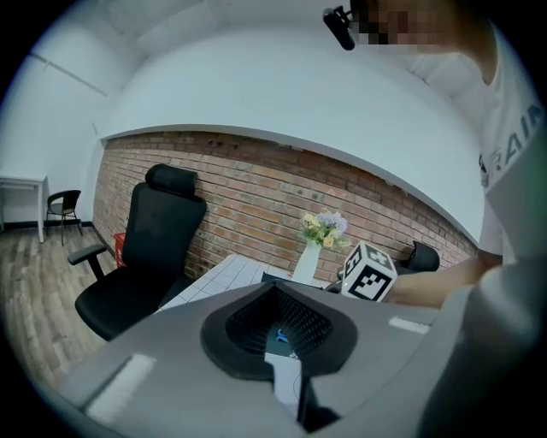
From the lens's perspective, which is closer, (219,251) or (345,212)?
(345,212)

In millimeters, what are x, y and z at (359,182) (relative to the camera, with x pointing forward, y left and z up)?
(649, -496, 205)

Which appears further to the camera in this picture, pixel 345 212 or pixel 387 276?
pixel 345 212

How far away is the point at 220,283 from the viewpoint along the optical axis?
1.400 feet

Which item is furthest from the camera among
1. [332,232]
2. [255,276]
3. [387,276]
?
[255,276]

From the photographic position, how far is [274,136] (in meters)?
0.589

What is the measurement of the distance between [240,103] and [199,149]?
1.301ft

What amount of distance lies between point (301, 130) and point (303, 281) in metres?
0.721

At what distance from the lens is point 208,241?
0.748 m

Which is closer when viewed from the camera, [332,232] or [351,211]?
[332,232]

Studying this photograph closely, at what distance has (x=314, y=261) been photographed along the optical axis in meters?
0.564

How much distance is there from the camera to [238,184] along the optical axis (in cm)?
71.7

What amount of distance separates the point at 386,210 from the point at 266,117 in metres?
0.866

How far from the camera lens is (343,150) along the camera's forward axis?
52.5cm

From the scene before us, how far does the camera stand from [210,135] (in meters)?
0.725

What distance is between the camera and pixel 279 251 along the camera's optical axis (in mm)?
708

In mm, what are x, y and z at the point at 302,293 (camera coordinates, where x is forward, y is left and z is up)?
(83, -21, -54)

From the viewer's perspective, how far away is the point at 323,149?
1.871 feet

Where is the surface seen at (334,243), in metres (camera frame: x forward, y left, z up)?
(0.497, -0.253, -0.104)

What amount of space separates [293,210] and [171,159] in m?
0.958

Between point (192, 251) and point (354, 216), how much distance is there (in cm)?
102.5

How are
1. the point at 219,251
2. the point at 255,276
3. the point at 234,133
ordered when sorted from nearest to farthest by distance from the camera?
the point at 255,276, the point at 234,133, the point at 219,251

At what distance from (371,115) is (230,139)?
0.846 meters
